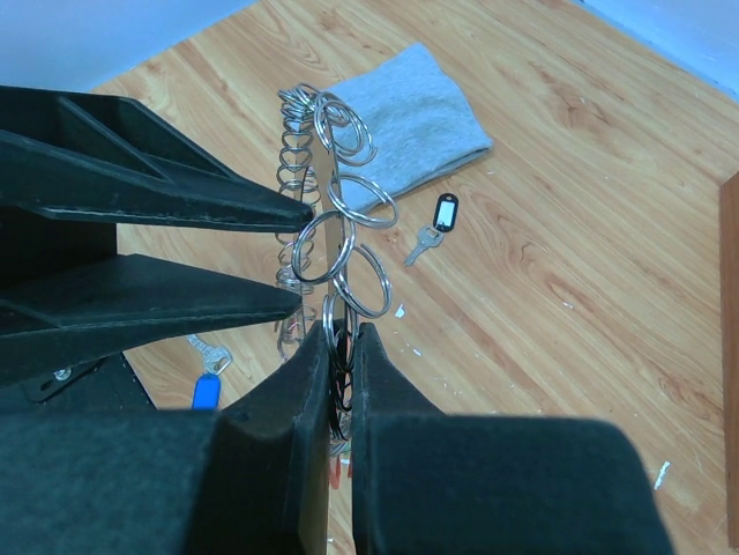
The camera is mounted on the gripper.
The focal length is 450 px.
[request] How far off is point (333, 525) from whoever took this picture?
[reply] Approx. 35.4cm.
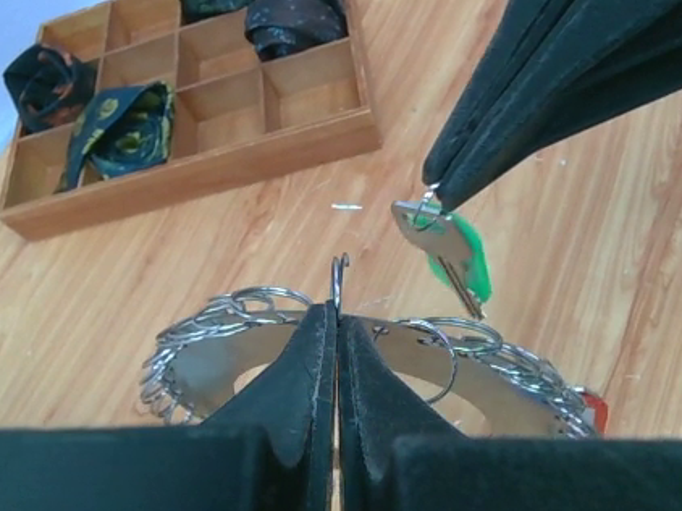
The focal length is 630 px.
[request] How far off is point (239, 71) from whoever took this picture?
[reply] Approx. 55.6cm.
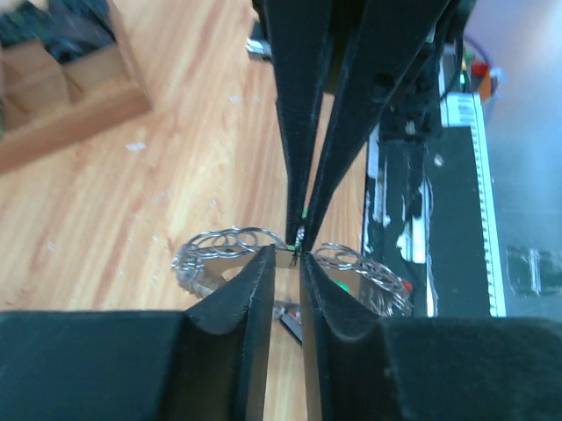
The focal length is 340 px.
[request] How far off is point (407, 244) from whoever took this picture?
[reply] Approx. 34.6cm.
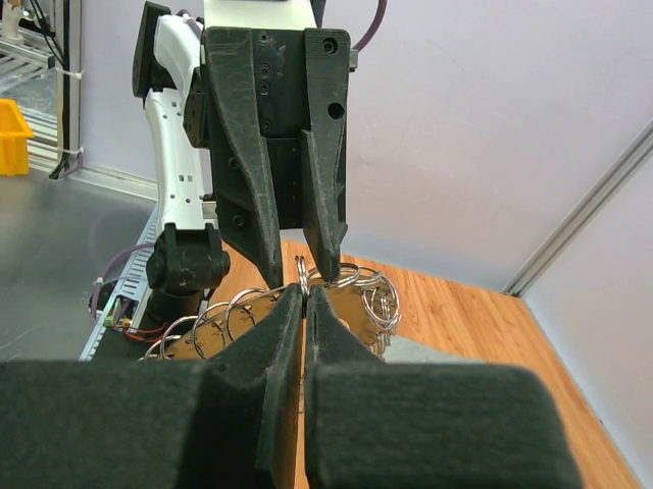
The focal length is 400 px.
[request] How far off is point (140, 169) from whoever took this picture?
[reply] Approx. 74.5cm.
